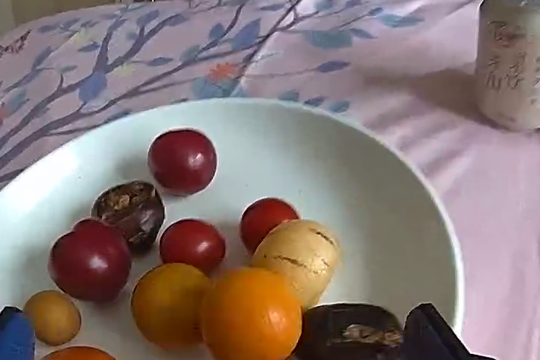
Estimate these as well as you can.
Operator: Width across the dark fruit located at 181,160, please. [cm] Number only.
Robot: 3.9
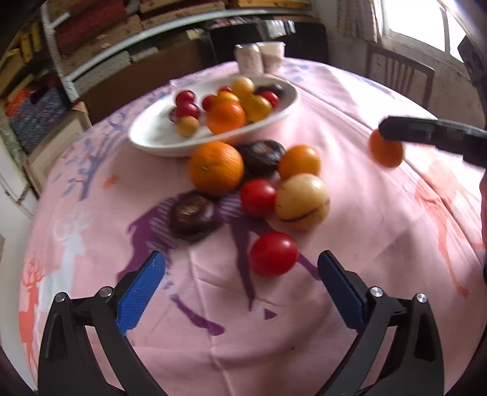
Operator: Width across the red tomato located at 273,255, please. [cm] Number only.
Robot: 3.0
